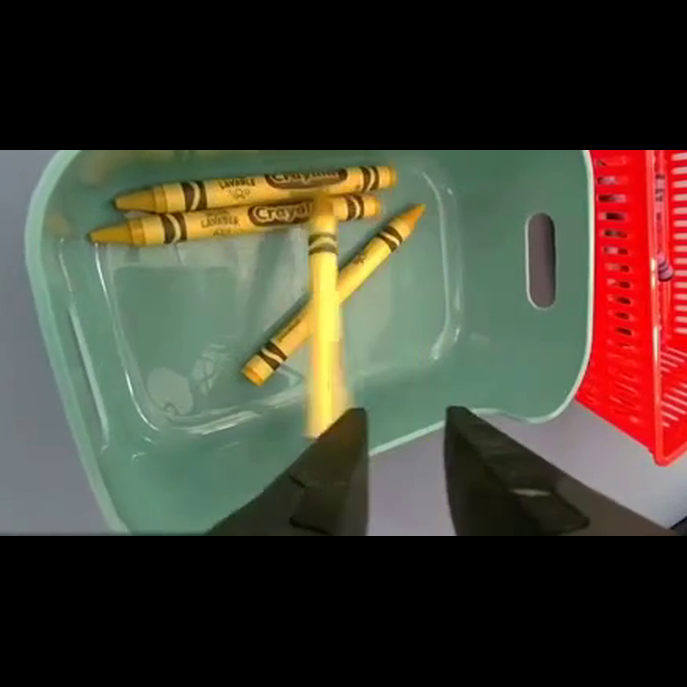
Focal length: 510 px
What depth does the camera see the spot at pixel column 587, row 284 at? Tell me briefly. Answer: 16.8 cm, roughly.
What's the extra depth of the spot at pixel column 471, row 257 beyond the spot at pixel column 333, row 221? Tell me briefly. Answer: It's 4.0 cm farther away.
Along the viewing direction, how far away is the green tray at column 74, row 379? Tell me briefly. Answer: I'd say 10.3 cm.
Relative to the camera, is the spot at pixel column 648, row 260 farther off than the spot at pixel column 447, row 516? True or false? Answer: false
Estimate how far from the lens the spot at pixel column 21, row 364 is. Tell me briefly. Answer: Approximately 15.0 cm.
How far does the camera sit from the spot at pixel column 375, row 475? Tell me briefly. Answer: About 21.6 cm from the camera.
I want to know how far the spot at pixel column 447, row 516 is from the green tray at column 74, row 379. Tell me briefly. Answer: I get 18.8 cm.
